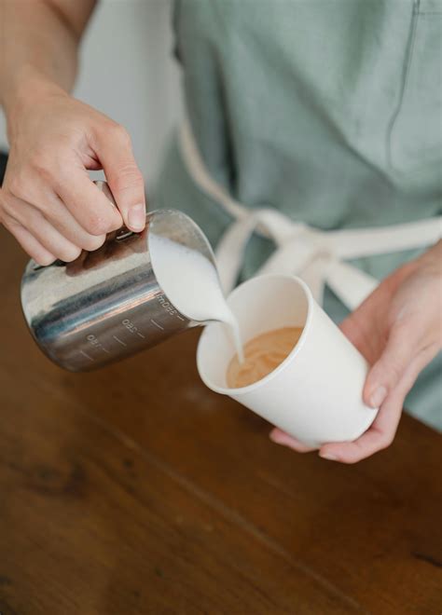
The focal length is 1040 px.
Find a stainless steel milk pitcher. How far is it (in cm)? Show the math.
Location: (107, 295)
Endpoints: (36, 342), (202, 232)
Size in the image = sqrt((202 - 36)**2 + (342 - 232)**2) = 199 px
True size ~ 11.6 cm
Distance from the camera = focal length * true size / size in the image = 1040 * 11.6 / 199 = 60.6 cm
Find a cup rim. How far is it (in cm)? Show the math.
Location: (287, 358)
Endpoints: (219, 392), (303, 280)
Size in the image = sqrt((303 - 219)**2 + (392 - 280)**2) = 140 px
True size ~ 7.8 cm
Distance from the camera = focal length * true size / size in the image = 1040 * 7.8 / 140 = 57.9 cm
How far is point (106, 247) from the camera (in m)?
0.602
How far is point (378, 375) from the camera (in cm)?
64.3
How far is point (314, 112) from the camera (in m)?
0.780
